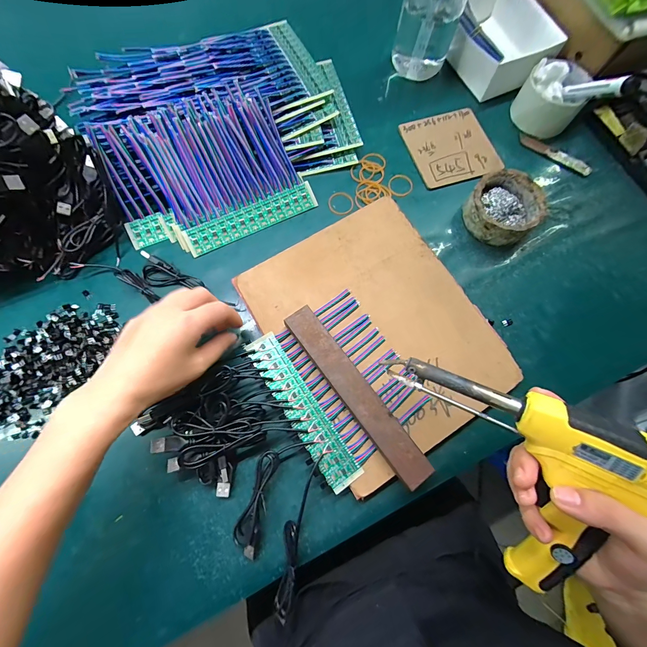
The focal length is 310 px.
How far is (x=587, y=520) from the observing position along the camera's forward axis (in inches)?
7.74

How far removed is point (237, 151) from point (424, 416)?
1.194ft

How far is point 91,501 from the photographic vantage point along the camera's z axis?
0.296m

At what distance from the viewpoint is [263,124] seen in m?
0.369

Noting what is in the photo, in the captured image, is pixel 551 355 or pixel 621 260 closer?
pixel 551 355

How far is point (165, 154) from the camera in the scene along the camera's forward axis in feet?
1.168

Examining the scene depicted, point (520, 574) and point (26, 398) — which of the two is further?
point (26, 398)

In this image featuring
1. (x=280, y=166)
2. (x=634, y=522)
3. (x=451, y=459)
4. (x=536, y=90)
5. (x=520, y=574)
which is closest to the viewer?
(x=634, y=522)

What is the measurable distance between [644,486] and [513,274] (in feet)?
0.827

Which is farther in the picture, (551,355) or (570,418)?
(551,355)

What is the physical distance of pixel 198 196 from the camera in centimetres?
36.9

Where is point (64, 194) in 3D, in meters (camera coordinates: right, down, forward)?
(-0.292, -0.145, 0.349)

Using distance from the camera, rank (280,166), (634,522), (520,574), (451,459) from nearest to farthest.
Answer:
(634,522) < (520,574) < (451,459) < (280,166)

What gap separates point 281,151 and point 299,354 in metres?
0.251

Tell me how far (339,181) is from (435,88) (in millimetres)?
272

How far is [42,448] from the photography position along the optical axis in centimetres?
21.0

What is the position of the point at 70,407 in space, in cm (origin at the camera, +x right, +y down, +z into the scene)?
(-18.3, 6.1, 22.5)

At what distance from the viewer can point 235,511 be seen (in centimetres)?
29.3

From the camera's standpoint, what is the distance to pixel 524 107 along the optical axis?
0.449m

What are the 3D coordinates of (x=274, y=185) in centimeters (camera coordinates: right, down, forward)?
(-6.1, -17.2, 38.5)

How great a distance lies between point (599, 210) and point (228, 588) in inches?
24.14

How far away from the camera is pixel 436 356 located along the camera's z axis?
1.073 ft

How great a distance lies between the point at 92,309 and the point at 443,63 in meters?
0.609
